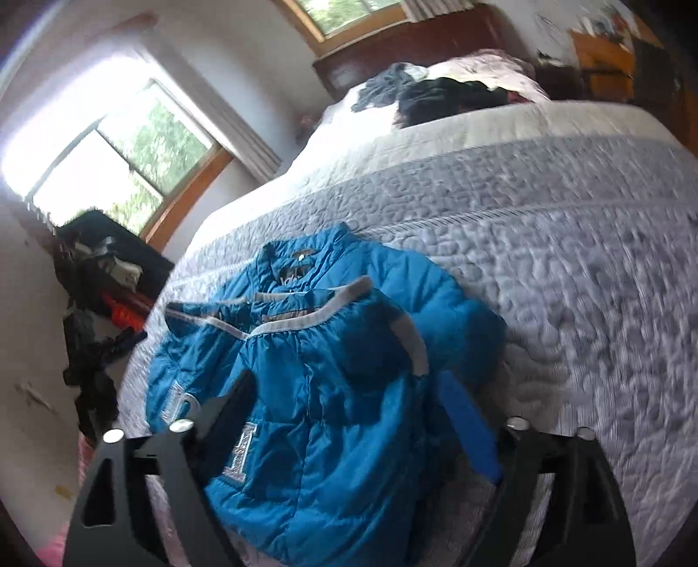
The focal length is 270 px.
(1) camera distance: the spot at (375,107) less than the spot at (184,401)? Yes or no?
Solution: No.
(2) Estimate the distance from the camera to the spot at (132,244). No need to be exact. Use a full sentence.
Solution: In this image, the depth of the spot at (132,244) is roughly 103 centimetres.
(3) What is the distance between the spot at (244,292) and the spot at (132,244), measured point to point? No need to be exact. Use a full sentence.
Solution: Between the spot at (244,292) and the spot at (132,244), the distance is 118 centimetres.
(4) What's the camera-distance offset of the spot at (244,292) beyond the spot at (573,310)? No need to be exact. Use a full sentence.
Solution: The extra depth of the spot at (244,292) over the spot at (573,310) is 25 centimetres.
(5) The spot at (467,133) is further than the spot at (352,298) by how much? No need to be exact. Use a full sentence.
Solution: The spot at (467,133) is more remote from the camera than the spot at (352,298) by 19 centimetres.
